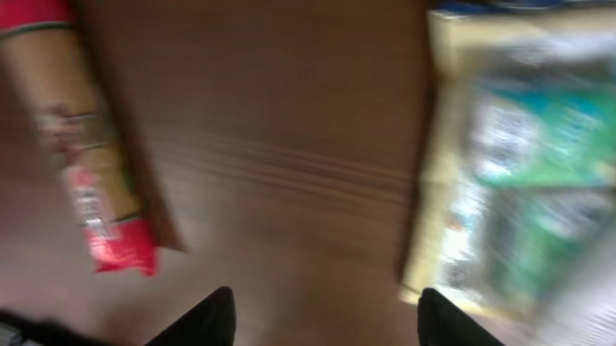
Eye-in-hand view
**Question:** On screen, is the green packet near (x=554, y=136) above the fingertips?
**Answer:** Yes.

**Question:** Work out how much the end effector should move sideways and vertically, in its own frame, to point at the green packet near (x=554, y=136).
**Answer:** Right by 121 millimetres, up by 21 millimetres.

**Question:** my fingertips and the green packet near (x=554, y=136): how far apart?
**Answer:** 157 millimetres.

